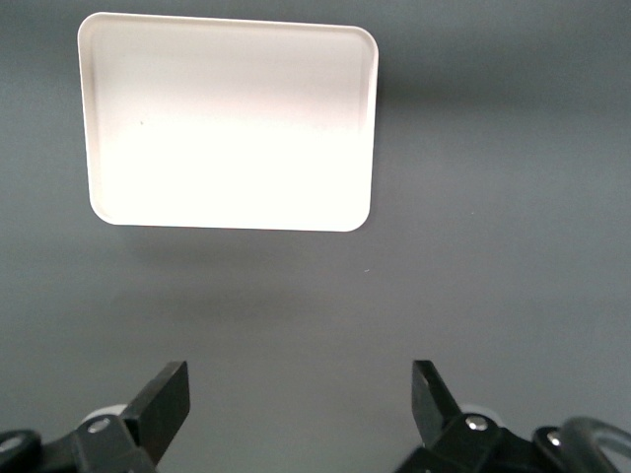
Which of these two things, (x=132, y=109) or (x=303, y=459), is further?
(x=303, y=459)

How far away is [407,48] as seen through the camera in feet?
1.620

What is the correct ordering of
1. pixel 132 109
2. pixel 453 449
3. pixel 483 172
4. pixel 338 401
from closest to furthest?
1. pixel 453 449
2. pixel 132 109
3. pixel 483 172
4. pixel 338 401

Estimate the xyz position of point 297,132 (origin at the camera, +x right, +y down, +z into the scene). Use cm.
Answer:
(-3.0, -13.9, 50.6)

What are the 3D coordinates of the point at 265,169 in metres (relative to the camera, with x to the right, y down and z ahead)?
(-0.073, -0.090, 0.512)

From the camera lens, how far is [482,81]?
507mm

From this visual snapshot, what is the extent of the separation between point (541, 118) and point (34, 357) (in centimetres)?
79.6

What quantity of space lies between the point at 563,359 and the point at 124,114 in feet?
2.412

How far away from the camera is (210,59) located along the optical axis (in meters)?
0.482

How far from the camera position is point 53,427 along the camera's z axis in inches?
22.24

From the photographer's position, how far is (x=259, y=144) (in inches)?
19.90

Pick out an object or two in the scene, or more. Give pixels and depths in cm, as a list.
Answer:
- tray (232,128): 49.9 cm

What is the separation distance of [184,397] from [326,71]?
452mm

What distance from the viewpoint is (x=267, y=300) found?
1.797 ft

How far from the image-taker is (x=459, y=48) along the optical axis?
49.7 cm

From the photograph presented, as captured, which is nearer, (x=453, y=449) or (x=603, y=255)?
(x=453, y=449)

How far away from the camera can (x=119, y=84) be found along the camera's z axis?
481 millimetres

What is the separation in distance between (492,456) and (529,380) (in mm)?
618
